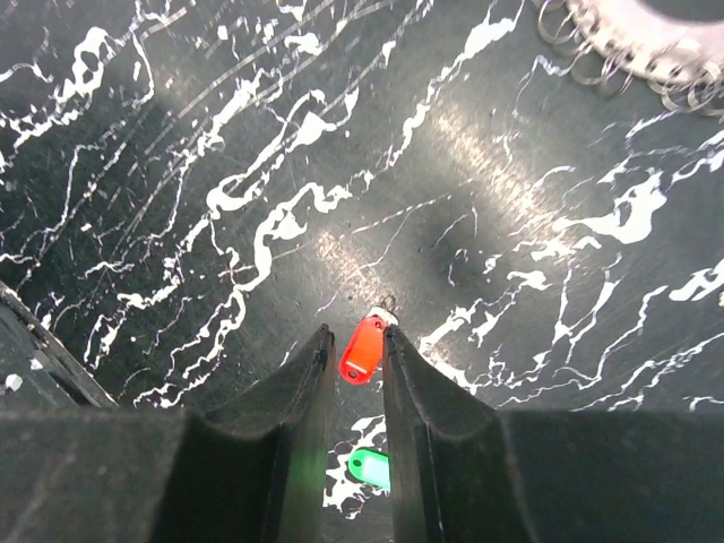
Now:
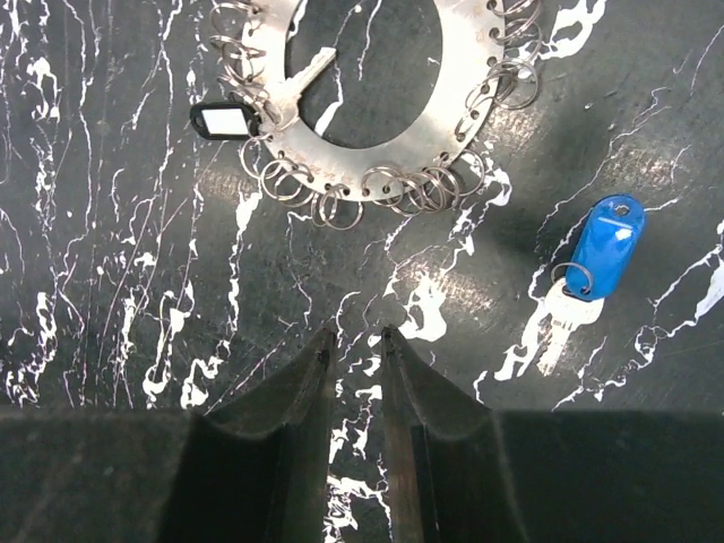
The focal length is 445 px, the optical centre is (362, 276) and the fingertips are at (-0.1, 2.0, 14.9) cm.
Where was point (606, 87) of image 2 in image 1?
out of view
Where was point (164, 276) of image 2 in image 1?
[323, 72]
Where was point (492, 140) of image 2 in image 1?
out of view
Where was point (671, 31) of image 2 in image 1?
out of view
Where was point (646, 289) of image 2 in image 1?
out of view
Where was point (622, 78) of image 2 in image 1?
out of view
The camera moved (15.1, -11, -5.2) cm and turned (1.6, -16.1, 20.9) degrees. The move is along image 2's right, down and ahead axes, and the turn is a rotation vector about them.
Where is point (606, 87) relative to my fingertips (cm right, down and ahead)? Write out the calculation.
Match in image 1: out of view, so can't triangulate
Depth by eye ≈ 18.4 cm
Right of the camera = (x - centre x) · depth / focal length = (606 - 362) · 18.4 / 445 = 10.1 cm
Down from the camera = (y - centre y) · depth / focal length = (87 - 276) · 18.4 / 445 = -7.8 cm
Offset = (right, down, depth) - fingertips = (10.1, -7.8, 18.4) - (-0.1, 2.0, 14.9) = (10.2, -9.8, 3.5) cm
Between the fingers? no
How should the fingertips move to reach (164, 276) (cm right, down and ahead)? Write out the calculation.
Match in image 1: (323, 72)
Lens distortion: small
Without the rotation = (323, 72) rotated by (-1.6, 16.1, -20.9) degrees = (379, 92)
Disparity in x = 379 - 164 = 215 px
Pixels from centre = 379 - 362 = 17 px
Depth = (focal length · move right - pixels from centre · move ahead) / disparity = (445 · 15.1 - 17 · (-5.2)) / 215 = (6719.5 - (-88.4)) / 215 = 6807.9 / 215 = 31.7 cm
Right of the camera = (x - centre x) · depth / focal length = (164 - 362) · 31.7 / 445 = -14.1 cm
Down from the camera = (y - centre y) · depth / focal length = (276 - 276) · 31.7 / 445 = 0.0 cm
Offset = (right, down, depth) - fingertips = (-14.1, 0.0, 31.7) - (-0.1, 2.0, 14.9) = (-14.0, -2.0, 16.8) cm
Between the fingers? no
